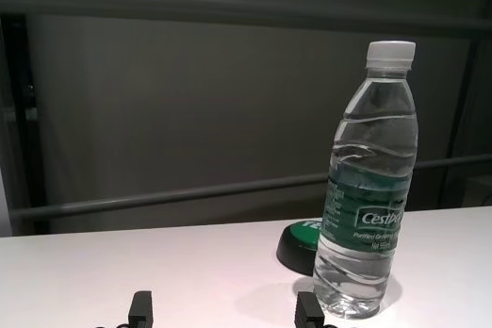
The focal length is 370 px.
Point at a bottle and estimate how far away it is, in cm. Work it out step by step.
Position in the image: (372, 159)
Edge pixels: (341, 316), (396, 41)
Apparent size = √((396 - 341)² + (316 - 41)²) = 280 px
True size ≈ 21.6 cm
Depth = focal length × true size / apparent size = 370 × 21.6 / 280 = 28.5 cm
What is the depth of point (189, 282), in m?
0.364
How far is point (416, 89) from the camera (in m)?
1.127
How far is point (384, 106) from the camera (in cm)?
26.1
